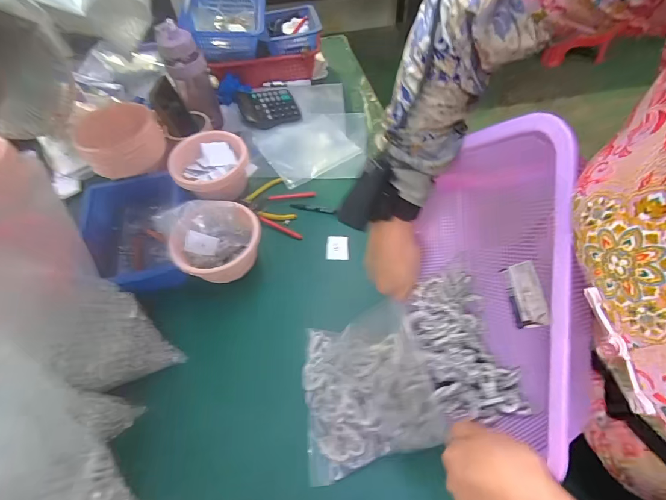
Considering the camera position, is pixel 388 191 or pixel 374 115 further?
pixel 374 115

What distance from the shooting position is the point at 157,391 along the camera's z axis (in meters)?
0.557

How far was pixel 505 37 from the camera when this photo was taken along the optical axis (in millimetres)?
262

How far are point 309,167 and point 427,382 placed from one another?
564 mm

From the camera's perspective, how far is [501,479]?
0.898 feet

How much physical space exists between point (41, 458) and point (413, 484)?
1.637 feet

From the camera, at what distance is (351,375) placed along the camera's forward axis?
49.7cm

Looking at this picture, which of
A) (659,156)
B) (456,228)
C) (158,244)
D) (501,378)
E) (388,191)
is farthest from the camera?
(158,244)

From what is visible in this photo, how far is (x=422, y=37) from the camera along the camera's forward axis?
0.993 ft

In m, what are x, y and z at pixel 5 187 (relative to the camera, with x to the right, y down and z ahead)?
(-0.715, -0.136, 0.762)

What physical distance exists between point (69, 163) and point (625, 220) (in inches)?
39.99

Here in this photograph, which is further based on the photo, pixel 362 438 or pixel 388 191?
pixel 362 438

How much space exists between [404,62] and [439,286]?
0.259 m

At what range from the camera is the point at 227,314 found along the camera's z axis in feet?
2.078

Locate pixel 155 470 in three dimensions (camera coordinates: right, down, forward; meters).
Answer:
(-0.254, 0.316, 0.501)

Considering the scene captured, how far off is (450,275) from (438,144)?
182 mm

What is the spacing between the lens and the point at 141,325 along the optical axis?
0.545m

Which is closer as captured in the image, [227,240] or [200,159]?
[227,240]

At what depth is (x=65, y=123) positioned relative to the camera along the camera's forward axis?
0.791 metres

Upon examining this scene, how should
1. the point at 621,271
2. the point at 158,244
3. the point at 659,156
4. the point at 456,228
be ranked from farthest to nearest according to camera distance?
the point at 158,244 > the point at 456,228 > the point at 621,271 > the point at 659,156

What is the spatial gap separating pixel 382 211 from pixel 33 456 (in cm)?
51.3

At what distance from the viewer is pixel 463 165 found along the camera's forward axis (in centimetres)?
38.7

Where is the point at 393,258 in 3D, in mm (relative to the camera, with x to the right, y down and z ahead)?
(71, 10, 407)
